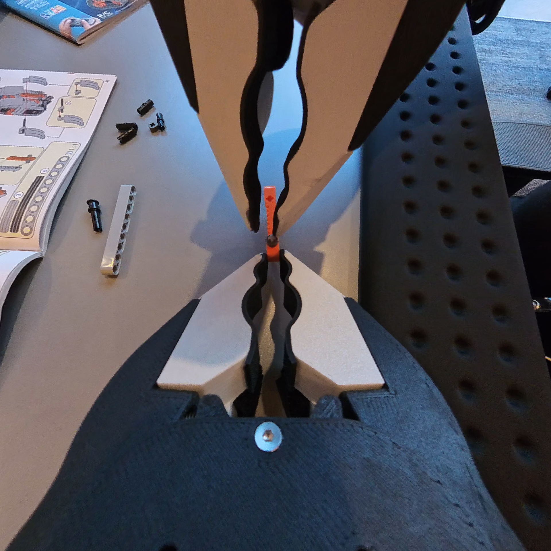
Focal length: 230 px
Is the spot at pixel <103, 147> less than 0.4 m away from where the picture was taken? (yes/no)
yes
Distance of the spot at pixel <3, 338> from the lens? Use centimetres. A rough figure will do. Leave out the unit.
14
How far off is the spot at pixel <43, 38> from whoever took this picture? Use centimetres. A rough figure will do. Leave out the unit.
24
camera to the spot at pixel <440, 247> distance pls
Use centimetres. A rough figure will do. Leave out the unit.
15
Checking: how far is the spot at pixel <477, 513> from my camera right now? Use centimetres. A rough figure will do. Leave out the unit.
4
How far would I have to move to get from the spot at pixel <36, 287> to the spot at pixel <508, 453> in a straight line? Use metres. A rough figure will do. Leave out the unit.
0.28
